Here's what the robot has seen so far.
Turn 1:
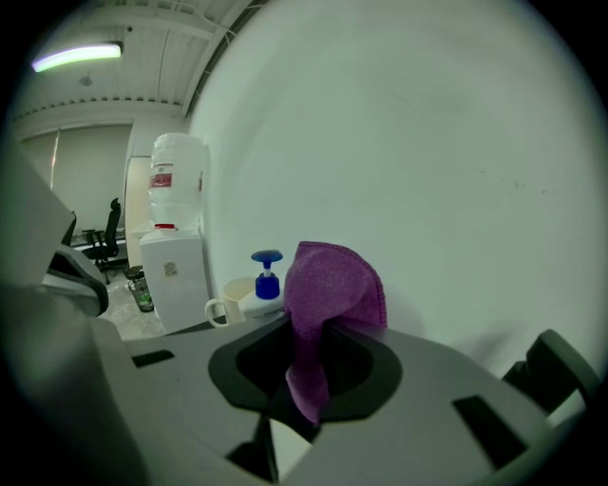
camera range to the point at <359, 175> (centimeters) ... 13.0
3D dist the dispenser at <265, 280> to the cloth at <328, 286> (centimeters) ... 9.6
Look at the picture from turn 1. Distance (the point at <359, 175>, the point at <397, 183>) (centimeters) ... 3.8
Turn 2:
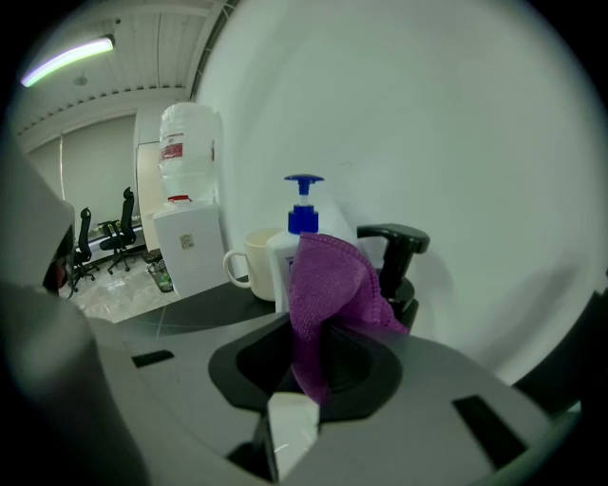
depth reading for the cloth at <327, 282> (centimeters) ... 9.5
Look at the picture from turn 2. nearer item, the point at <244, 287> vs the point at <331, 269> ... point at <331, 269>
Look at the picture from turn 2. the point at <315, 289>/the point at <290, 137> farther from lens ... point at <290, 137>
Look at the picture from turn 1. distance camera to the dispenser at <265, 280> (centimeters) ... 16.6
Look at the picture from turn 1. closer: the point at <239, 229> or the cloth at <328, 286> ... cloth at <328, 286>
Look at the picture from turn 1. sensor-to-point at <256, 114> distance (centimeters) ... 23.6
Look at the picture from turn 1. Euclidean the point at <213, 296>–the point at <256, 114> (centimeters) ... 79.3
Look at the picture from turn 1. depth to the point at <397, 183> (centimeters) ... 10.9
